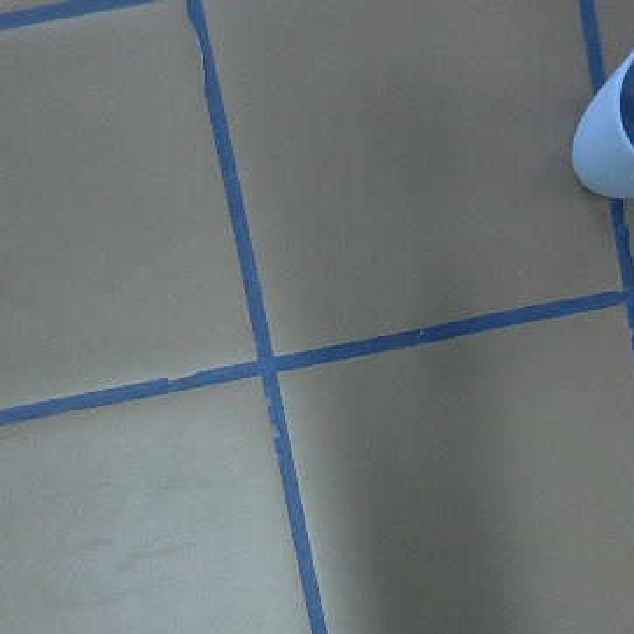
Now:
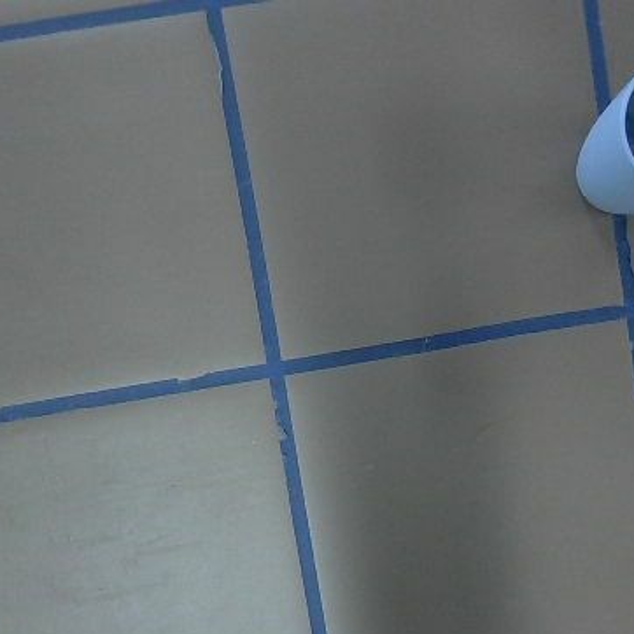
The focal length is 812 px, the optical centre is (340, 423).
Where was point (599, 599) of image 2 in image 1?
[603, 591]
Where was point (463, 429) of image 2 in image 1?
[460, 423]
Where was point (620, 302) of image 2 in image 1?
[620, 288]
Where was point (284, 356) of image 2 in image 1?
[276, 352]
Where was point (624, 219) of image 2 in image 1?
[621, 203]
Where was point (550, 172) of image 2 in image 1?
[545, 156]
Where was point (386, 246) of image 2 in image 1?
[377, 236]
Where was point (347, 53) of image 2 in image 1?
[333, 38]
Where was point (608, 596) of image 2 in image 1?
[612, 588]
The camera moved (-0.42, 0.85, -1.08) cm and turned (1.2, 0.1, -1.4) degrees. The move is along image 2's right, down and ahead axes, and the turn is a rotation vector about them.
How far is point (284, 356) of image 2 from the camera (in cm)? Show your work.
Match in image 1: (276, 352)
Lens distortion: small
Without the rotation = (276, 352) rotated by (-1.2, -0.1, 1.4) degrees = (276, 368)
Disparity in y = 368 - 356 = 12 px
Pixels from centre = 368 - 423 = -55 px
Depth = (focal length * move down - pixels from centre * move ahead) / disparity = (812 * 0.85 - (-55) * (-1.08)) / 12 = (690.2 - 59.4) / 12 = 630.8 / 12 = 52.6 cm
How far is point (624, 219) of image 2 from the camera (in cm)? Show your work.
Match in image 1: (621, 203)
Lens distortion: small
Without the rotation = (621, 203) rotated by (-1.2, -0.1, 1.4) degrees = (623, 228)
Disparity in y = 228 - 219 = 9 px, too small to triangulate
Estimated depth ≈ 53.3 cm
